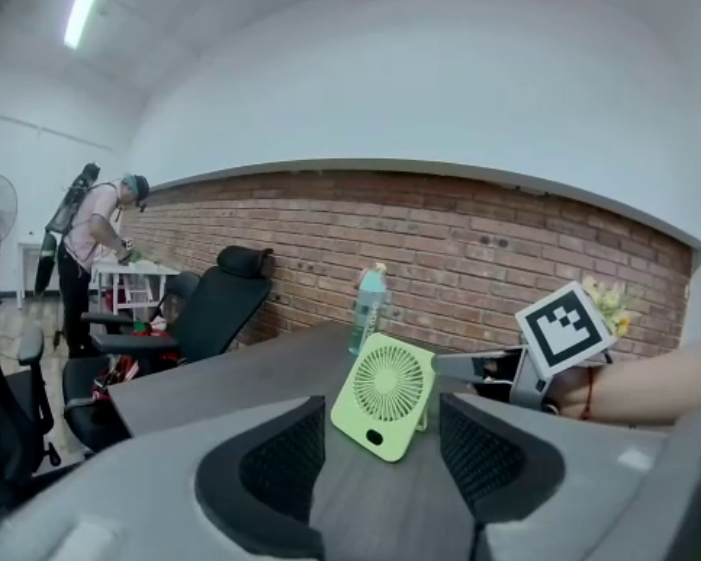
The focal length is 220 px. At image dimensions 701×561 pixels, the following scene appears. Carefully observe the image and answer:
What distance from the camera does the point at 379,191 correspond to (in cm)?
92.0

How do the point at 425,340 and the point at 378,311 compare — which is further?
the point at 425,340

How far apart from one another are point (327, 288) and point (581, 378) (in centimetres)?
94.4

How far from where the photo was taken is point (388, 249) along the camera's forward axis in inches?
35.51

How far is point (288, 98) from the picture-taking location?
3.291 feet

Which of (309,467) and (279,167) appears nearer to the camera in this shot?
(309,467)

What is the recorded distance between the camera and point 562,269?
0.607 m

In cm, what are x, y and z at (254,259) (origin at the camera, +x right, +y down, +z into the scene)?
(-45.2, -9.9, 102.0)

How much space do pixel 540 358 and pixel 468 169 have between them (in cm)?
76.2

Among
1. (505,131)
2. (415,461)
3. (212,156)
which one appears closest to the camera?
(415,461)

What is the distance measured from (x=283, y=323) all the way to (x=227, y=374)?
0.707 metres

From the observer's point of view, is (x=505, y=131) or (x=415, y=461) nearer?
(x=415, y=461)

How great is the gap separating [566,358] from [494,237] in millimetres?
752

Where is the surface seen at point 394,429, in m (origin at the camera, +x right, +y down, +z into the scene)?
(0.054, 0.209, 0.265)

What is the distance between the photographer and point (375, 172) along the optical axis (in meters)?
0.930

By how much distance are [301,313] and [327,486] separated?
2.944 ft

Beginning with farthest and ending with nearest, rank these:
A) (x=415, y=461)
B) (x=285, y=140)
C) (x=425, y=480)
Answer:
(x=285, y=140), (x=415, y=461), (x=425, y=480)

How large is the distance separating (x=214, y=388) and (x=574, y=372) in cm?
53.9

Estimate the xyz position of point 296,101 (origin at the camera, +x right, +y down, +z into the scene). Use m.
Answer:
(-0.311, -0.928, 0.975)

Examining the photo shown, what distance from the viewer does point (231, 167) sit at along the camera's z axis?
1152mm

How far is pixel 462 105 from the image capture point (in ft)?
2.120

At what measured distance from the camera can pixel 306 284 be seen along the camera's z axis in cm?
106.3

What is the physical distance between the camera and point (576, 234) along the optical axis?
0.578 metres
